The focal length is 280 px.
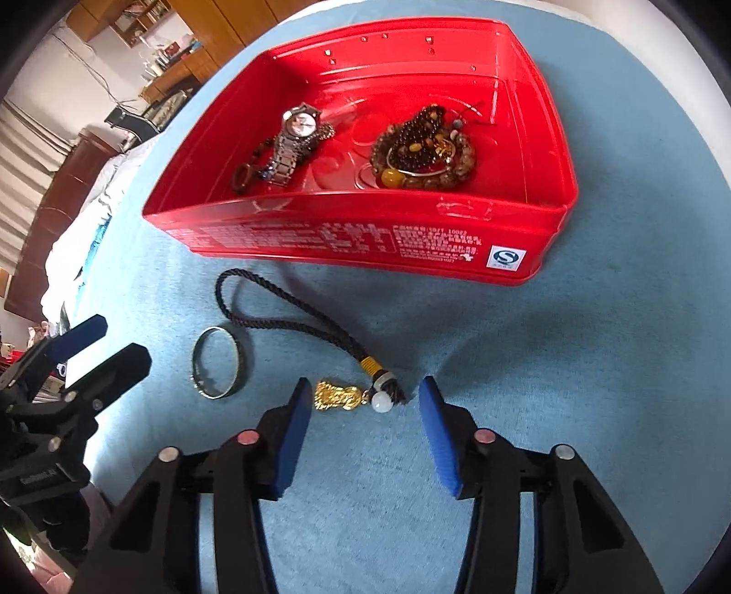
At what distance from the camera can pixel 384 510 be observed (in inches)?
4.58

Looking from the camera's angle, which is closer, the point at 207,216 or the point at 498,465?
the point at 498,465

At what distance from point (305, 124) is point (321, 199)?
0.446 feet

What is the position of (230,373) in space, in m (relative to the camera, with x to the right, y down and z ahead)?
(-0.086, 0.039, 0.162)

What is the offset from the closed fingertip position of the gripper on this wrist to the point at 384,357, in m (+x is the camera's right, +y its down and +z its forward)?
(0.009, -0.014, 0.010)

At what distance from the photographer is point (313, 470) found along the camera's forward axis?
13.1 centimetres

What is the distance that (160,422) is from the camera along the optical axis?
0.546ft

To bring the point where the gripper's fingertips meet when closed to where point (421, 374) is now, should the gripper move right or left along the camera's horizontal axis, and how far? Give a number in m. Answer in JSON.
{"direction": "right", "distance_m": 0.026}

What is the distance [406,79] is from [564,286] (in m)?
0.236

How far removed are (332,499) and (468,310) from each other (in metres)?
0.122

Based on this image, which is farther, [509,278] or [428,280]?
[428,280]

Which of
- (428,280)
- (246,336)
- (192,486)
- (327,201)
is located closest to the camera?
(192,486)

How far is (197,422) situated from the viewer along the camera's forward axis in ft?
0.519

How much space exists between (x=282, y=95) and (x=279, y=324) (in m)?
0.260

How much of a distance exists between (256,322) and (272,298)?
18mm

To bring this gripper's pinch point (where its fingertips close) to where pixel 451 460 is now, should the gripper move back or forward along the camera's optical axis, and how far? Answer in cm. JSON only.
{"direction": "back", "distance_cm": 6.0}

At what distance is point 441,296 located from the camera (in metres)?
0.141

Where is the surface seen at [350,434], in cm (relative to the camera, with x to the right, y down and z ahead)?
(-0.8, 6.2, 13.3)

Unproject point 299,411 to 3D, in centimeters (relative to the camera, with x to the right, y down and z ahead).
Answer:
(-2.4, 3.6, 9.6)

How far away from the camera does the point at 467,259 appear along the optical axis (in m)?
0.118

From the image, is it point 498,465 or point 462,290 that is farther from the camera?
point 462,290

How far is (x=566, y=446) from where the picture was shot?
0.063 meters

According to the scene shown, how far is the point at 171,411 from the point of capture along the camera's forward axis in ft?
0.546

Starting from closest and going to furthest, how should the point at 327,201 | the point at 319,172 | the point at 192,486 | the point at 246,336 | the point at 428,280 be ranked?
the point at 192,486 → the point at 327,201 → the point at 428,280 → the point at 246,336 → the point at 319,172

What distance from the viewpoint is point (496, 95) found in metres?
0.170

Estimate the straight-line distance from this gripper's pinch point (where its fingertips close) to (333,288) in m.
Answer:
0.061

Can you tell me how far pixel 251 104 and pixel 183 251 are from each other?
6.24 inches
